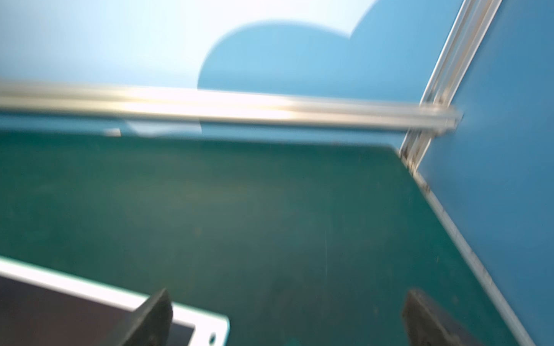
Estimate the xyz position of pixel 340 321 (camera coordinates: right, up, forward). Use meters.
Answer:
(0.067, -0.145, 0.268)

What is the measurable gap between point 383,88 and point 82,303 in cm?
49.9

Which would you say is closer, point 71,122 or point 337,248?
point 337,248

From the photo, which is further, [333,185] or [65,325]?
[333,185]

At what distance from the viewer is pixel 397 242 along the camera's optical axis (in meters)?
0.350

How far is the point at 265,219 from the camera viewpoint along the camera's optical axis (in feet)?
1.186

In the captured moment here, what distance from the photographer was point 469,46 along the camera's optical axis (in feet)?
1.271

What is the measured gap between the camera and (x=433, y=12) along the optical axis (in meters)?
0.384

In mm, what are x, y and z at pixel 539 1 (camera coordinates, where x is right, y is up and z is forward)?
(318, 193, 303)

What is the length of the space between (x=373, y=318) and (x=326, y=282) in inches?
2.29

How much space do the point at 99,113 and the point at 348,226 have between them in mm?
414

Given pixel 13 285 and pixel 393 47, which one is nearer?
pixel 13 285

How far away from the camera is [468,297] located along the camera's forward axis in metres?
0.297

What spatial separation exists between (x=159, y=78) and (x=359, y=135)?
373 millimetres

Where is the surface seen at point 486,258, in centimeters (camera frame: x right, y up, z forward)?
(29.8, -11.3, 36.0)

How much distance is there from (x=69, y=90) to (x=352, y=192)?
0.471 meters

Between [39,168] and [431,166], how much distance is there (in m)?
0.644

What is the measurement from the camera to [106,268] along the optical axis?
28.9 centimetres

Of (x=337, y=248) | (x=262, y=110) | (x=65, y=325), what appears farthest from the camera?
(x=262, y=110)

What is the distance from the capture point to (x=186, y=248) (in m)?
0.317

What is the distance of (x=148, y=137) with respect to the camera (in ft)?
1.550

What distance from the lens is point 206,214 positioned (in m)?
0.358

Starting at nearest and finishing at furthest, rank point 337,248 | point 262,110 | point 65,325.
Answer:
1. point 65,325
2. point 337,248
3. point 262,110
